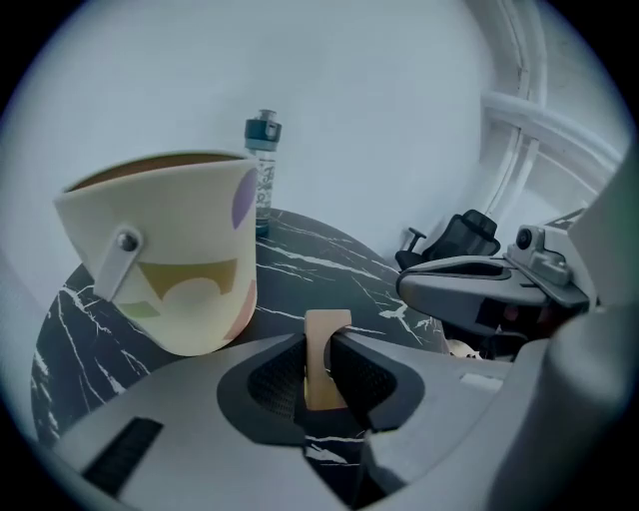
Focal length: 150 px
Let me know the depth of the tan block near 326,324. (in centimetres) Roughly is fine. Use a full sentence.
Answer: Looking through the camera, the tan block near 326,324 is about 10 centimetres away.
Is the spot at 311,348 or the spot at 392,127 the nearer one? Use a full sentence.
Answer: Of the spot at 311,348 and the spot at 392,127, the lower depth value goes to the spot at 311,348.
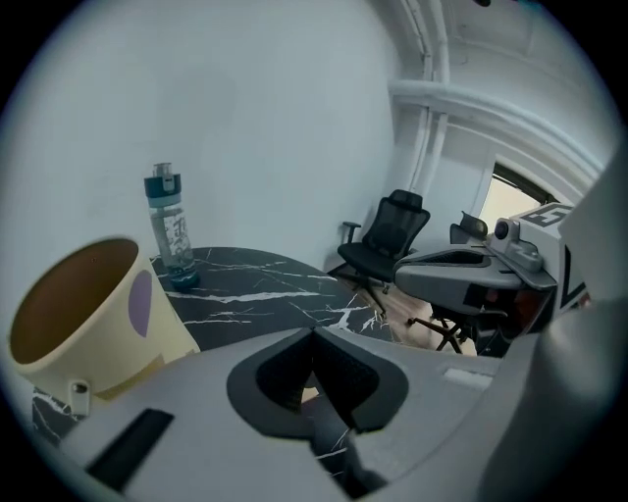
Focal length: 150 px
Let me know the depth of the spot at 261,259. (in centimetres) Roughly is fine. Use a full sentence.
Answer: Looking through the camera, the spot at 261,259 is about 44 centimetres away.
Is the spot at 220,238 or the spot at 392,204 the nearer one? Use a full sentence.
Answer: Of the spot at 220,238 and the spot at 392,204, the lower depth value goes to the spot at 220,238.
